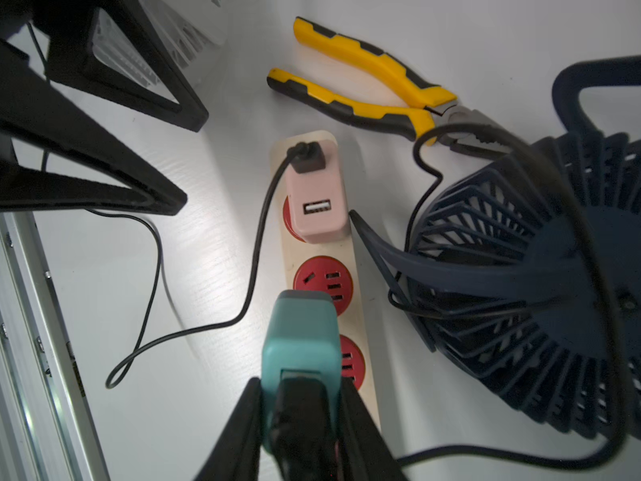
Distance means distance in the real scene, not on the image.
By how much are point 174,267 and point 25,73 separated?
0.154 metres

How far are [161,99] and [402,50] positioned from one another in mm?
167

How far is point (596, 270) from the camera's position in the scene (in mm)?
122

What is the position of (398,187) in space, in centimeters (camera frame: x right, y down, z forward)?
(5.4, -3.5, 19.5)

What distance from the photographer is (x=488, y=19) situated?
19.6 centimetres

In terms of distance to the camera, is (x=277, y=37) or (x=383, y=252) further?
(x=277, y=37)

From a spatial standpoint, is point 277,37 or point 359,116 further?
point 277,37

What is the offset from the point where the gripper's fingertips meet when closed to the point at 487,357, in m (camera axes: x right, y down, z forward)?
(0.083, 0.000, 0.035)

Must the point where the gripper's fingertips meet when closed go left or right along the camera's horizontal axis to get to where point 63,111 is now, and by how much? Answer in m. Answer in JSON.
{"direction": "left", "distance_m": 0.072}

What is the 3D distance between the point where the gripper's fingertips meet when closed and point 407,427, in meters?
0.133

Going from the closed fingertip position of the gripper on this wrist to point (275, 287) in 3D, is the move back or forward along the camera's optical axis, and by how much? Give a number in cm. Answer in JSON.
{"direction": "forward", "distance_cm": 10.3}

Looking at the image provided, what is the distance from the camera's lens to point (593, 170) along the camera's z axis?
0.427 feet

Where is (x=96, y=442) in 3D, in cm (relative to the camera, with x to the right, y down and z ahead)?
(-18.2, 15.3, 20.6)

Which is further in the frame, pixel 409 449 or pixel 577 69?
pixel 409 449

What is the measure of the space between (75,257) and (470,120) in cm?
31.6

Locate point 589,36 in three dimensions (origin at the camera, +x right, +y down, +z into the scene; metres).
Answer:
(0.177, -0.125, 0.192)

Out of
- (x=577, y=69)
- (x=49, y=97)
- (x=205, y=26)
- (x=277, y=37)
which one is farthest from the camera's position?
(x=277, y=37)

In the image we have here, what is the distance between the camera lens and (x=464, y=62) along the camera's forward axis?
196 millimetres

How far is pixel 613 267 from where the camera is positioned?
0.405ft

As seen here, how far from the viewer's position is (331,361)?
85mm

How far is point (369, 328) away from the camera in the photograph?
0.193m

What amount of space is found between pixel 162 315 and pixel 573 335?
0.805ft

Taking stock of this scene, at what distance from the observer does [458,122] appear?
0.180m

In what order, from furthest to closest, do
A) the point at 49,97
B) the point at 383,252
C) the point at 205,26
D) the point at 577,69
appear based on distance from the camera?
the point at 205,26 → the point at 577,69 → the point at 383,252 → the point at 49,97

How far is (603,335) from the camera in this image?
12.3cm

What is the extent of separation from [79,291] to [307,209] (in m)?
0.221

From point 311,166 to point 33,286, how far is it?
270 millimetres
